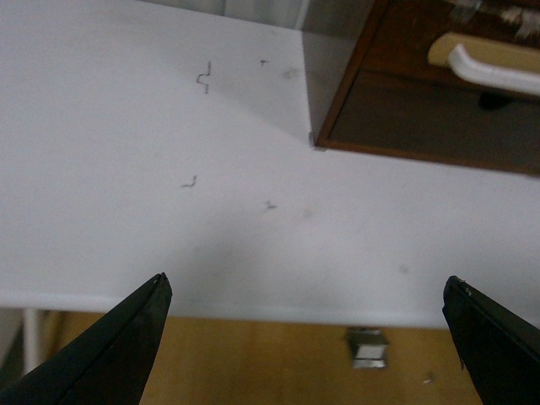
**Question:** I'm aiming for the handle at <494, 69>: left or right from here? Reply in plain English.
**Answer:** The side of the gripper that the handle at <494, 69> is on is the right.

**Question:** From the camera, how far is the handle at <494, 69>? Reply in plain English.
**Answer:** The estimated depth of the handle at <494, 69> from the camera is 11.5 inches.

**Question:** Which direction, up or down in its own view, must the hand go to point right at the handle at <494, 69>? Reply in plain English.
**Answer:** Judging by the wrist camera, the tool tip reaches alignment with the handle at <494, 69> by moving up.

